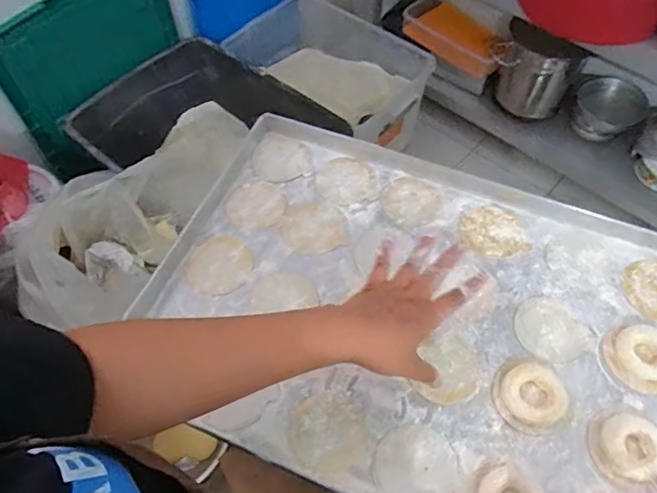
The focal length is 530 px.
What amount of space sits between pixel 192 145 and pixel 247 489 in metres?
1.12

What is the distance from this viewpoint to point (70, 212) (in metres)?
1.02

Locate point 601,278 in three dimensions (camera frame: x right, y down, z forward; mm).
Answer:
(315, 36, 617)

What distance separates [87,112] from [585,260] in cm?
124.6

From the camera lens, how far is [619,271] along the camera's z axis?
620mm

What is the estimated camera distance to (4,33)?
44.98 inches

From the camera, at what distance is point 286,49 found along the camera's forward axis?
1.86 metres

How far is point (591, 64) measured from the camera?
1.53 metres

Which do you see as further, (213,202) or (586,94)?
(586,94)

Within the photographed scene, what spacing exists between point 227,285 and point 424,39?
1.41 metres

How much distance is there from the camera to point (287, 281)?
0.62 m

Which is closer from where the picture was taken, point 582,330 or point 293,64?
point 582,330

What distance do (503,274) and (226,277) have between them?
1.061 ft

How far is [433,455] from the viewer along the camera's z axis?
1.706 feet

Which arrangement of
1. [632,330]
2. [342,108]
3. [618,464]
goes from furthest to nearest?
[342,108]
[632,330]
[618,464]

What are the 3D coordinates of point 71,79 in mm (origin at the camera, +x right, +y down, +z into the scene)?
(-629, -409, 1310)

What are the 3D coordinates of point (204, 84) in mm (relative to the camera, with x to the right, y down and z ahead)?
(-355, -465, 1534)

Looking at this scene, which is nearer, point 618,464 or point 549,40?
point 618,464

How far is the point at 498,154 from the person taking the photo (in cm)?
177.3

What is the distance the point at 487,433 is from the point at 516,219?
0.869 feet

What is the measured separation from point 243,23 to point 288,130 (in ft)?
3.52

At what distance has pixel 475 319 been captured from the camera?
1.934 feet

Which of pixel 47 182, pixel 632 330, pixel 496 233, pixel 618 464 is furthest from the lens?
pixel 47 182
